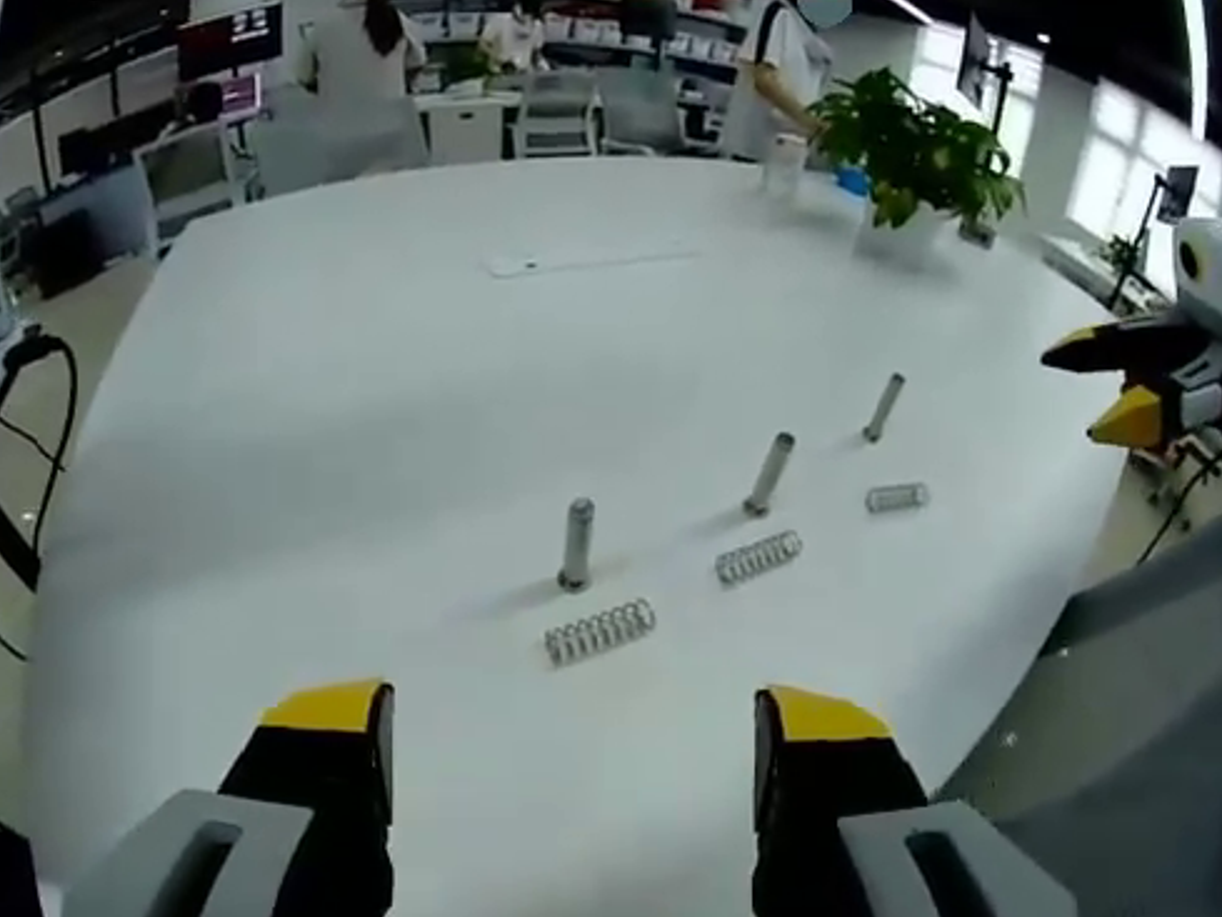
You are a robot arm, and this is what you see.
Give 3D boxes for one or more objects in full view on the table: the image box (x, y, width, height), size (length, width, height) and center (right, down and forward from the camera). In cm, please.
- metal bolt: [557, 497, 38, 95]; [1.2, 0.9, 5.9]; [-1.6, 4.5, 25.0] cm

